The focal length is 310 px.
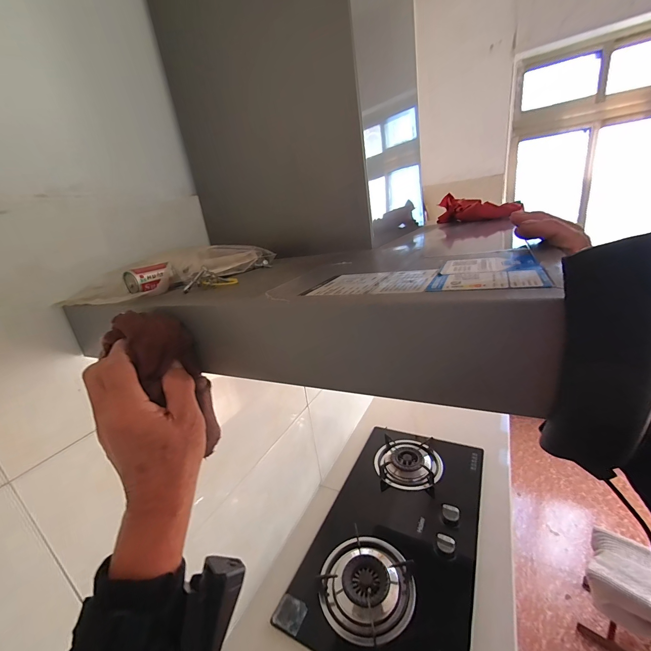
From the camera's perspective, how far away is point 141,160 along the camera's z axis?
18.57 inches

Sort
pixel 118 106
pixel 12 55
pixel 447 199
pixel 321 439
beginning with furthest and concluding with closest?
pixel 321 439, pixel 447 199, pixel 118 106, pixel 12 55

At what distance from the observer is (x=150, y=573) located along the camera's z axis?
21.7cm

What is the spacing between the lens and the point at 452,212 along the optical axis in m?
0.714

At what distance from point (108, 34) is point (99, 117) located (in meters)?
0.108

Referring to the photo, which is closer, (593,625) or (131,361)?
(131,361)

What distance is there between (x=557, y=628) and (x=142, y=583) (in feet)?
5.172

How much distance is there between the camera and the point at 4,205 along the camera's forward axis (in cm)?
34.6

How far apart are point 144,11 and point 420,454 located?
1.213 m

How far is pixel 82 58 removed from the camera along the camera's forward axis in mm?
393

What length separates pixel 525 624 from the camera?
1136 mm

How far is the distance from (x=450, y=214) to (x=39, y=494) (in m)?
0.864

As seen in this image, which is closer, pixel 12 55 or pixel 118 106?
pixel 12 55

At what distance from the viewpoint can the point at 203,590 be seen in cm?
23.7

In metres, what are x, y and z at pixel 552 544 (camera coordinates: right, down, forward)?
(1.059, 1.024, 1.441)

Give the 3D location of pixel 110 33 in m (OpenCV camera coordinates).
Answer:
(-0.290, -0.395, 0.417)

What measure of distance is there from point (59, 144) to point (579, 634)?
1908 mm

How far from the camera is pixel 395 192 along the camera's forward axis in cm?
142.1

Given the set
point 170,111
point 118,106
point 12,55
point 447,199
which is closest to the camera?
point 12,55

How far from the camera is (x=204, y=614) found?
0.233 meters

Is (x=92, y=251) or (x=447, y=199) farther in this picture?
(x=447, y=199)

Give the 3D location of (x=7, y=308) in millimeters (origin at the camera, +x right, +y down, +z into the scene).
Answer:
(-359, -20, 349)

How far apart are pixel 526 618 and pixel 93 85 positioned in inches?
75.12
